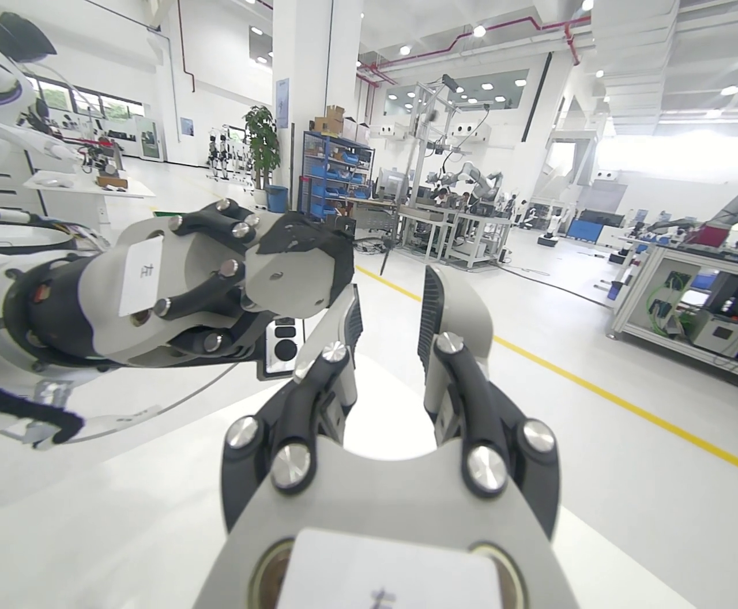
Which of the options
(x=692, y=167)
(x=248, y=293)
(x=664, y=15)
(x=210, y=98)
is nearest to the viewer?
(x=248, y=293)

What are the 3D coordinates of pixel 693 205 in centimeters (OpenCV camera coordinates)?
(552.1, -144.7, 467.5)

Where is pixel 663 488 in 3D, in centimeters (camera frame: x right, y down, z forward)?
(120.8, 90.2, 113.2)

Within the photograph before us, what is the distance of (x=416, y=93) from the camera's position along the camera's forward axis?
3763 mm

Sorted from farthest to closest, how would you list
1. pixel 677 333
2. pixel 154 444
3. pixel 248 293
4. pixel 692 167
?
pixel 692 167, pixel 677 333, pixel 154 444, pixel 248 293

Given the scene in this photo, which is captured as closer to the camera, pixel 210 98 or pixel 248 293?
pixel 248 293

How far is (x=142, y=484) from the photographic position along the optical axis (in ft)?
0.960

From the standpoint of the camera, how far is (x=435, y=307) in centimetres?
10.3

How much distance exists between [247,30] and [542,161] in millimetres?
7296

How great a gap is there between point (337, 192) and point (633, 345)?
4.645 meters

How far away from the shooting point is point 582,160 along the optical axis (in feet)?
19.251

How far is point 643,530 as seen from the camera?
0.963 meters

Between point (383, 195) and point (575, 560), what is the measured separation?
14.435 ft

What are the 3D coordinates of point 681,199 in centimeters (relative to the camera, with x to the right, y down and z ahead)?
(549.3, -162.3, 486.0)

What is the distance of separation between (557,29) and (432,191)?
375.7cm

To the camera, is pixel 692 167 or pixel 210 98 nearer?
pixel 692 167

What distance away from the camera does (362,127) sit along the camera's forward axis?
15.852ft

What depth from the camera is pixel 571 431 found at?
1.354 meters

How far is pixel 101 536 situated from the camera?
0.804 feet

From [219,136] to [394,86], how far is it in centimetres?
444.8

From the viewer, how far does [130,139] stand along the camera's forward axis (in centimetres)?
532.1

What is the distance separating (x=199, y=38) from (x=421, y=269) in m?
7.006

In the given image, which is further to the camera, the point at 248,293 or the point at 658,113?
the point at 658,113
